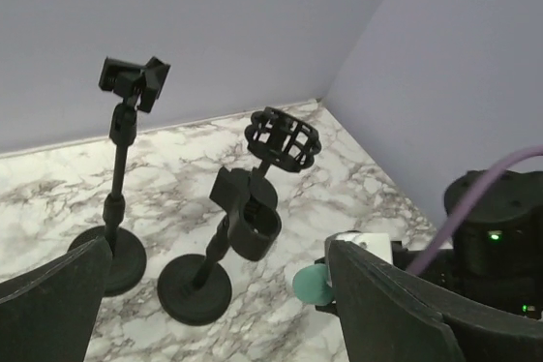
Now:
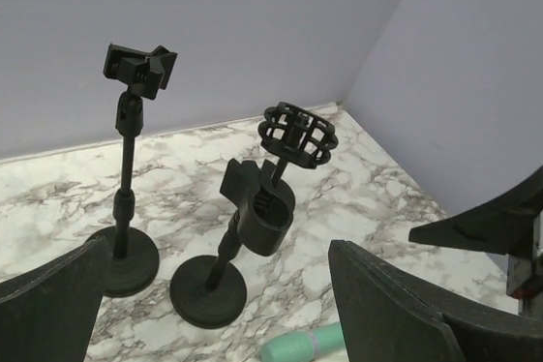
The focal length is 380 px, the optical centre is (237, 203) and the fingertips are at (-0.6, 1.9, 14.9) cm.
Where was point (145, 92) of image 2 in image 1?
[141, 106]
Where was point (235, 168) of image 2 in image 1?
[226, 177]
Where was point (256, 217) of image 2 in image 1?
[246, 224]
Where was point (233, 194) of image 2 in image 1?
[224, 201]
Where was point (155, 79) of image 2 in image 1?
[151, 95]
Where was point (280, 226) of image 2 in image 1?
[269, 235]
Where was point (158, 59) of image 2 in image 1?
[152, 72]
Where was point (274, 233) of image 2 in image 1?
[264, 241]
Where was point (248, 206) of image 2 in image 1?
[238, 214]
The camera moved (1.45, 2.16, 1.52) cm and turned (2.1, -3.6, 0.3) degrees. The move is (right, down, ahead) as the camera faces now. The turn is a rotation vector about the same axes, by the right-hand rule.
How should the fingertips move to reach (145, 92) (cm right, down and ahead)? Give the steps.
Match in image 1: (141, 106)
Lens distortion: small
Corrected for the turn = (141, 106) rotated by (-2.1, 3.6, -0.3) degrees = (166, 122)
Disparity in y = 122 − 92 = 30 px
Pixels from centre = 122 − 203 = -81 px
Depth = (focal length × move down − pixels from centre × move ahead) ÷ disparity = (380 × 2.16 − (-81) × 1.52) ÷ 30 = (820.8 − (-123.12)) ÷ 30 = 943.92 ÷ 30 = 31.5 cm
Right of the camera = (x − centre x) × depth ÷ focal length = (145 − 237) × 31.5 ÷ 380 = -7.6 cm
Down from the camera = (y − centre y) × depth ÷ focal length = (92 − 203) × 31.5 ÷ 380 = -9.2 cm
Offset = (right, down, depth) − fingertips = (-7.6, -9.2, 31.5) − (-0.6, 1.9, 14.9) = (-7.0, -11.1, 16.6) cm
If I closed now, would that point be between the fingertips? no
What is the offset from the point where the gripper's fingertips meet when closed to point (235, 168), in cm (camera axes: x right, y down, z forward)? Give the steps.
Match in image 1: (226, 177)
Lens distortion: small
Corrected for the turn = (226, 177) rotated by (-2.1, 3.6, -0.3) degrees = (250, 191)
Disparity in y = 191 − 168 = 23 px
Pixels from centre = 191 − 203 = -12 px
Depth = (focal length × move down − pixels from centre × move ahead) ÷ disparity = (380 × 2.16 − (-12) × 1.52) ÷ 23 = (820.8 − (-18.24)) ÷ 23 = 839.04 ÷ 23 = 36.5 cm
Right of the camera = (x − centre x) × depth ÷ focal length = (235 − 237) × 36.5 ÷ 380 = -0.2 cm
Down from the camera = (y − centre y) × depth ÷ focal length = (168 − 203) × 36.5 ÷ 380 = -3.4 cm
Offset = (right, down, depth) − fingertips = (-0.2, -3.4, 36.5) − (-0.6, 1.9, 14.9) = (0.4, -5.3, 21.6) cm
If I closed now, would that point be between the fingertips? no
